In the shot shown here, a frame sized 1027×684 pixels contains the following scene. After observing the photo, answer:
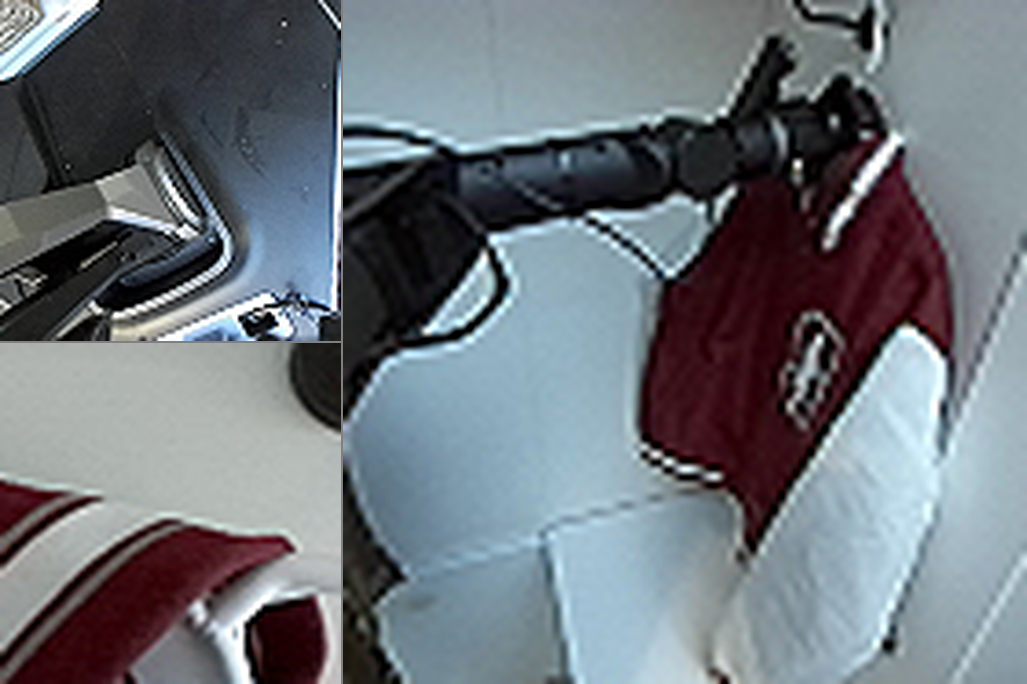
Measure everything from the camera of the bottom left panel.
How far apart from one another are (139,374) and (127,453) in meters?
0.04

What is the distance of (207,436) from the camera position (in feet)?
0.70

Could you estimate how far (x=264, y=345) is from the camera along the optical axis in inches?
8.79

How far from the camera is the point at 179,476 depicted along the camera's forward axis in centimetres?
21.0

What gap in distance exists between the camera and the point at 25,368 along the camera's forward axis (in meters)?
0.21

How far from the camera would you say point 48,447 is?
20.7cm

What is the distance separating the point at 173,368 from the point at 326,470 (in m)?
0.08

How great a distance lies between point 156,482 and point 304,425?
0.07 m

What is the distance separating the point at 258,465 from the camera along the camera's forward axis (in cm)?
21.4

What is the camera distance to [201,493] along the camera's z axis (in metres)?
0.21

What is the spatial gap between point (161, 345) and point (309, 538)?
10.2 cm

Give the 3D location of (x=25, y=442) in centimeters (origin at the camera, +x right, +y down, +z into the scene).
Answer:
(-6.0, -2.9, 20.7)

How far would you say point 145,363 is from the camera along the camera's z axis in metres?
0.22

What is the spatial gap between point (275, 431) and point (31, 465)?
0.10m

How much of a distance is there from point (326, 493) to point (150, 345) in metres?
0.10

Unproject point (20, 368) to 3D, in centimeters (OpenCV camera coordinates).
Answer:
(-6.4, -6.1, 21.2)

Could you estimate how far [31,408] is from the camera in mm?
209

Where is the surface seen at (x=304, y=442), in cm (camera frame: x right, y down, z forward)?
(5.5, -3.0, 21.8)
